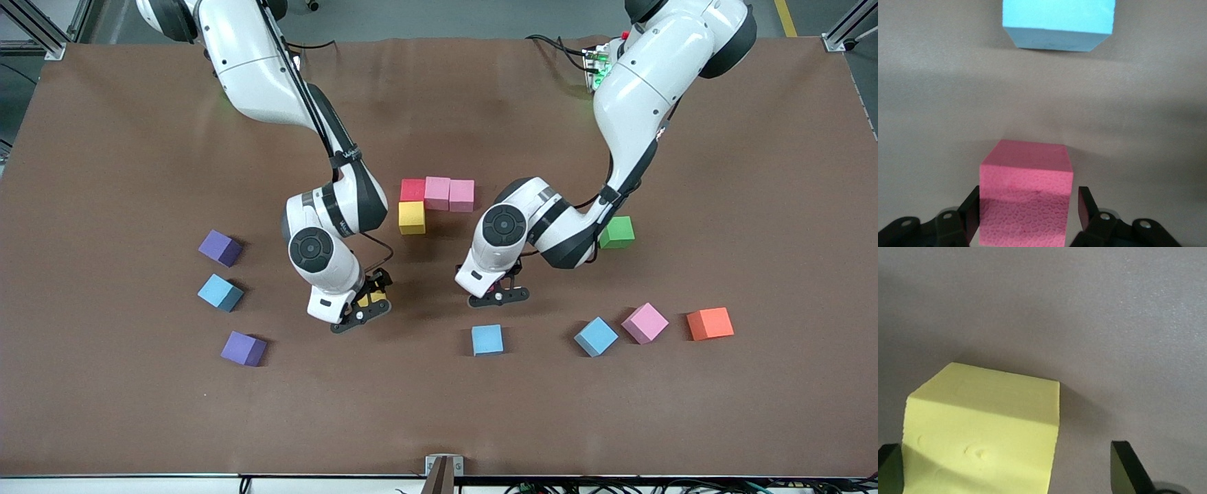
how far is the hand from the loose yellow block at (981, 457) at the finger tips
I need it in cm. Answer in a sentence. The straight-line distance between the gripper tips and the loose yellow block at (981, 457) is 2.7 centimeters.
